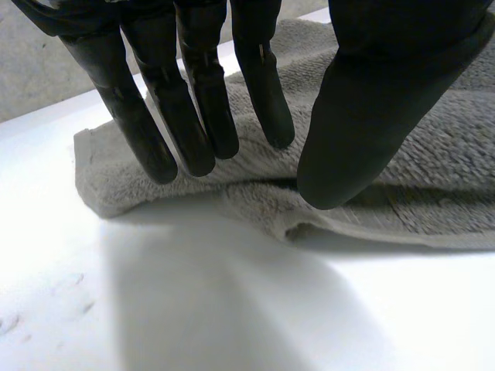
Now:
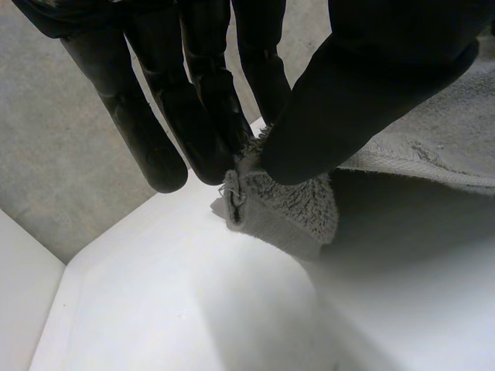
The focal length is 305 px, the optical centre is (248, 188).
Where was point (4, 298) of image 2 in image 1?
out of view
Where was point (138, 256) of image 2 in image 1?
out of view
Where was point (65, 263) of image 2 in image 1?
out of view
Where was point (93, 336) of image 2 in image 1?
out of view
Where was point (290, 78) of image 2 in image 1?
hidden
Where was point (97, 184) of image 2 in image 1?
out of view
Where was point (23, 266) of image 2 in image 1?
out of view
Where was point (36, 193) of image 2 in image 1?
out of view
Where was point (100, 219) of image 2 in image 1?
out of view
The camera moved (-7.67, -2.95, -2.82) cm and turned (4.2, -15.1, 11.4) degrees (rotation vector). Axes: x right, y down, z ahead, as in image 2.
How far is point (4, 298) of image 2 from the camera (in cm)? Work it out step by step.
Match in image 1: out of view, so can't triangulate
Depth ≈ 44.4 cm
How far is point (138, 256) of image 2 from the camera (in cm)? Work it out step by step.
Match in image 1: out of view, so can't triangulate
Depth ≈ 48.7 cm
